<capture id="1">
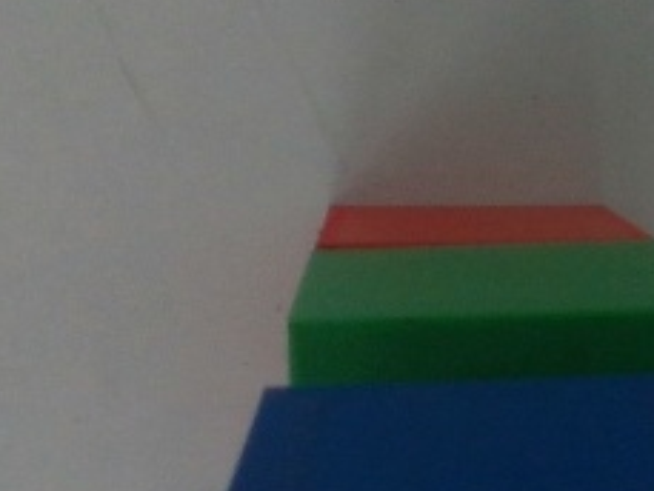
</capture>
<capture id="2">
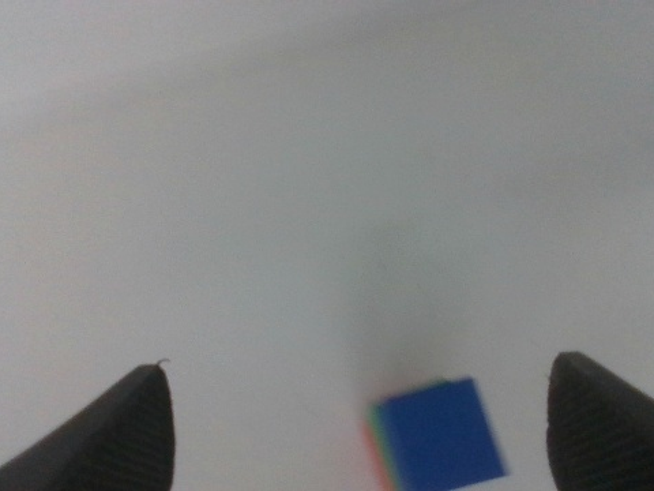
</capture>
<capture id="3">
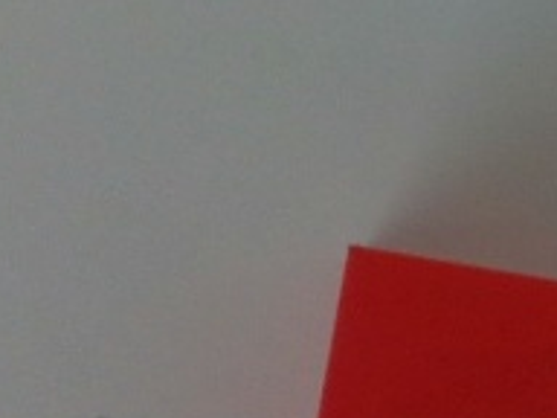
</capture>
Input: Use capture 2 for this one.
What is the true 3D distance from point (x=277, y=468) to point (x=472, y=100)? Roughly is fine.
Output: That's roughly 357 millimeters.
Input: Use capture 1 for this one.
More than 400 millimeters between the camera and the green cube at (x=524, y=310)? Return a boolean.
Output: false
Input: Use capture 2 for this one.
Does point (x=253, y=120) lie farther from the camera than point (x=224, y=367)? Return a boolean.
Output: true
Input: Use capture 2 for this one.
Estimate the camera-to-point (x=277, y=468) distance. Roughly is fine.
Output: Its depth is about 439 millimeters.
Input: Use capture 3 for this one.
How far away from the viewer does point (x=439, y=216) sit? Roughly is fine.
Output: Estimated at 216 millimeters.
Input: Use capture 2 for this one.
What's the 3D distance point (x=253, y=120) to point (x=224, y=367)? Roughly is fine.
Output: Estimated: 218 millimeters.
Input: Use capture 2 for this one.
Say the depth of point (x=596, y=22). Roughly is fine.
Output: Depth: 601 millimeters.
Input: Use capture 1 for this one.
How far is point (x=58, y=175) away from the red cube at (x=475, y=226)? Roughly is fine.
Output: Straight line: 74 millimeters.
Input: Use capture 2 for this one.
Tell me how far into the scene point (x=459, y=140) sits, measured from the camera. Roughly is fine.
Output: The depth is 545 millimeters.
